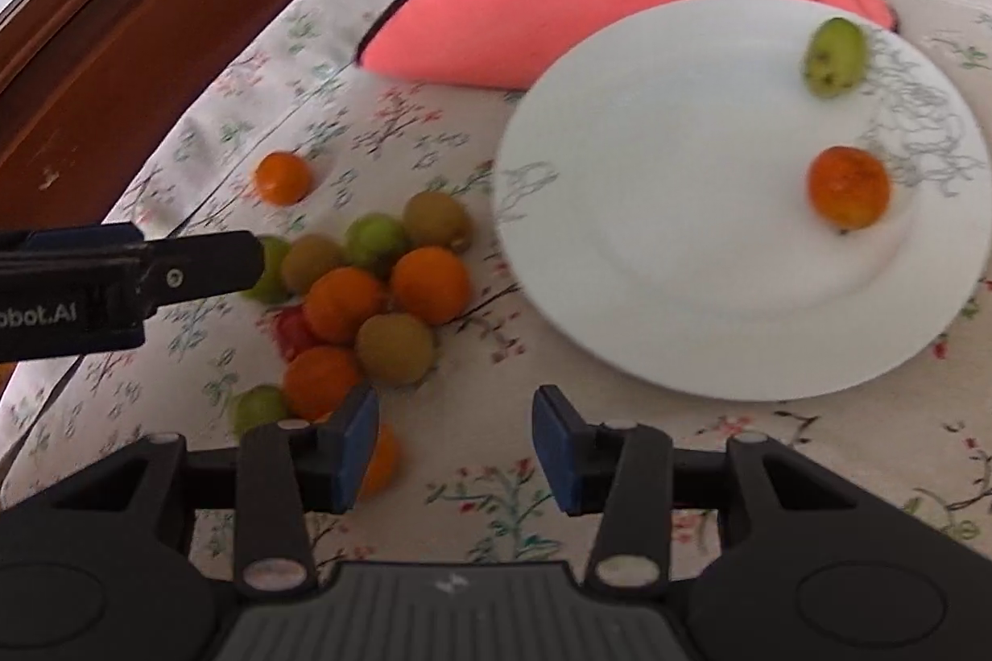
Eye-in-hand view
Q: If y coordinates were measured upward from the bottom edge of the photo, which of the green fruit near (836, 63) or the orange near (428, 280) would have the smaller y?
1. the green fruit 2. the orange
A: 2.
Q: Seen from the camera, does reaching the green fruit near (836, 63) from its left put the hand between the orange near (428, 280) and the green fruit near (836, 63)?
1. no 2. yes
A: 2.
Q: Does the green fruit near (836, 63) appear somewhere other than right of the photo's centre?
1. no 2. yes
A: 1.
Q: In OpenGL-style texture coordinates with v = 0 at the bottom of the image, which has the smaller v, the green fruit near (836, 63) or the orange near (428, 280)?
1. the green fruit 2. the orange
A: 2.
